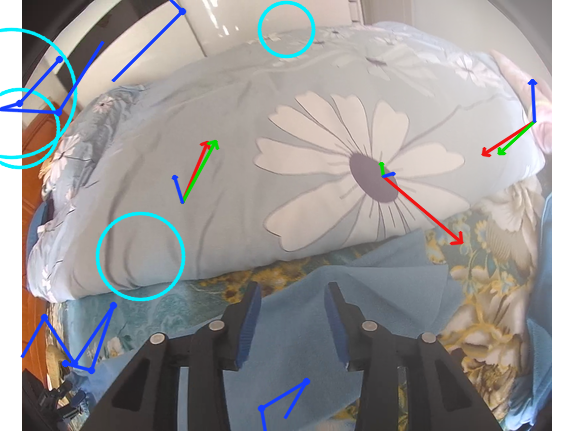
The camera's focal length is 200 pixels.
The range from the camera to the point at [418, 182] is 14 centimeters.
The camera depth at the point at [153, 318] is 21 centimeters.
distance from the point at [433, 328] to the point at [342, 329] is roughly 11 centimeters
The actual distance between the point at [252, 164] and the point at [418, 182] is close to 15 centimeters.
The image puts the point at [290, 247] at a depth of 16 centimeters.
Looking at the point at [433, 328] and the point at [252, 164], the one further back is the point at [252, 164].
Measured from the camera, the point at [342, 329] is 8 centimeters away.
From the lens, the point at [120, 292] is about 24 centimeters away.
